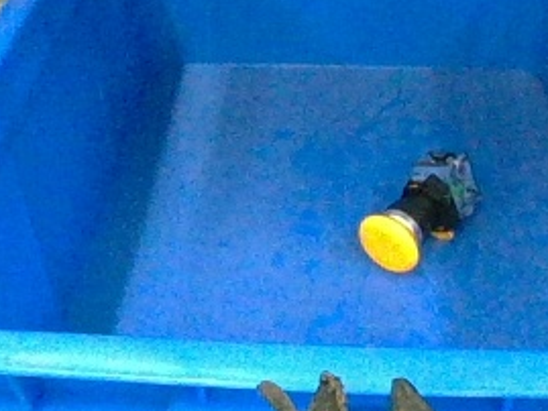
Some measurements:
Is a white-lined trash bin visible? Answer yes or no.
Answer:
No
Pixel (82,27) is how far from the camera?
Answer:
471 mm
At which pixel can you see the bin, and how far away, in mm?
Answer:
(19,363), 223 mm
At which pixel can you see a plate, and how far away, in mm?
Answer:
Plate not visible
